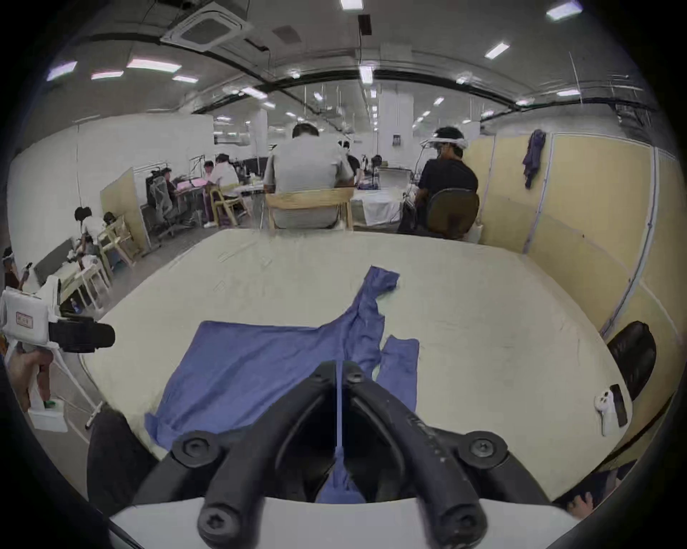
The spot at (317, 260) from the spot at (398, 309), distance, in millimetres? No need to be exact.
388 mm

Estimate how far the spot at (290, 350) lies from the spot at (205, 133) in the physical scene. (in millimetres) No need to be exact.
7169 mm

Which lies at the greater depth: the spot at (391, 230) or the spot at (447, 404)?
the spot at (391, 230)

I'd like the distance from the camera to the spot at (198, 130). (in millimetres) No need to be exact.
3945 mm

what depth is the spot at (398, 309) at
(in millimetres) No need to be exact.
546 mm

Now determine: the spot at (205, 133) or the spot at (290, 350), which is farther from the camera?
the spot at (205, 133)

